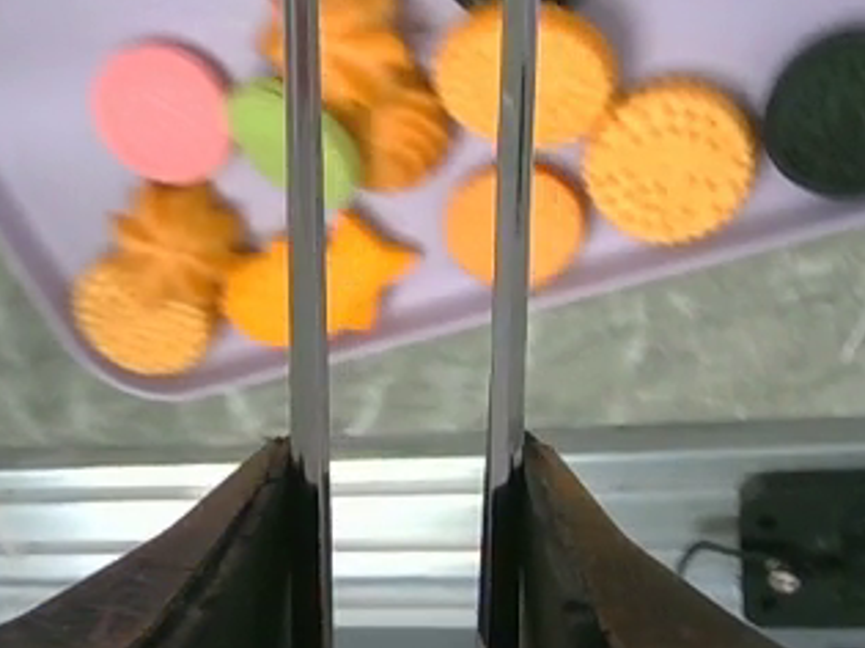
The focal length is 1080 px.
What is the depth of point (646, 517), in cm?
39.4
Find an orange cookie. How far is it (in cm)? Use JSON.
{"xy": [674, 160], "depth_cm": 30.1}
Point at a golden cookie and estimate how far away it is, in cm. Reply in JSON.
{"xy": [155, 339], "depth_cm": 36.8}
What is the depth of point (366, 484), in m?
0.41
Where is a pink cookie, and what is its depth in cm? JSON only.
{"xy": [160, 105], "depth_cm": 32.4}
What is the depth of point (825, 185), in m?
0.30
